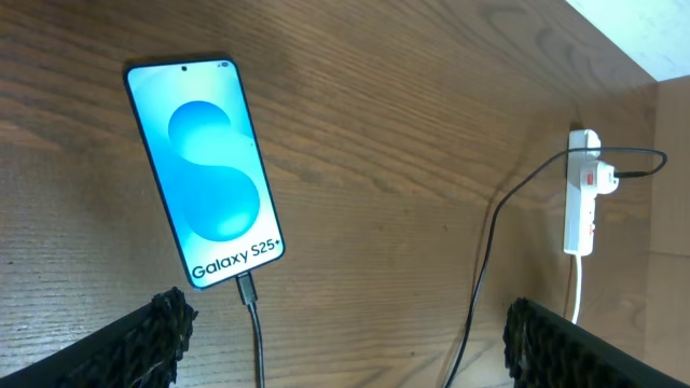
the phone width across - 7.3 centimetres
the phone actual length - 15.4 centimetres
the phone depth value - 23.8 centimetres
